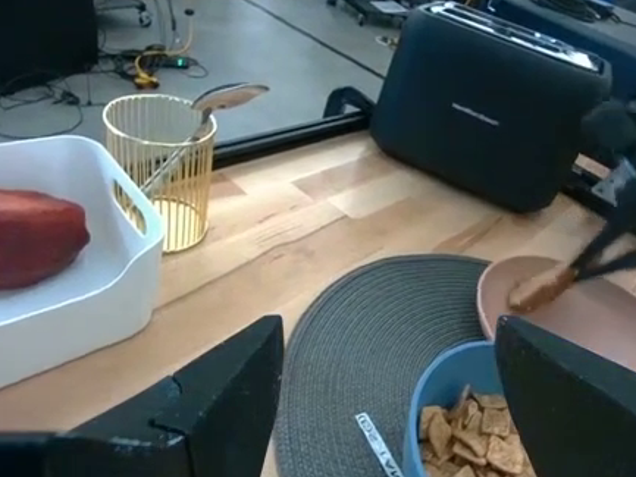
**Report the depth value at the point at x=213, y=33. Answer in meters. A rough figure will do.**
3.27 meters.

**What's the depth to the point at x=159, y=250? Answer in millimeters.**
301 millimeters.

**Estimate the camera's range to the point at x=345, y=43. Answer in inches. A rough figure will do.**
147 inches.

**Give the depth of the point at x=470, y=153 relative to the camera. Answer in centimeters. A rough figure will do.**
55 centimeters.

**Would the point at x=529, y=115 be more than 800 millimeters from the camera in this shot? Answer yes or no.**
No.

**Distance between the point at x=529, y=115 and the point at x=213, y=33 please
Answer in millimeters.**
3173 millimeters.

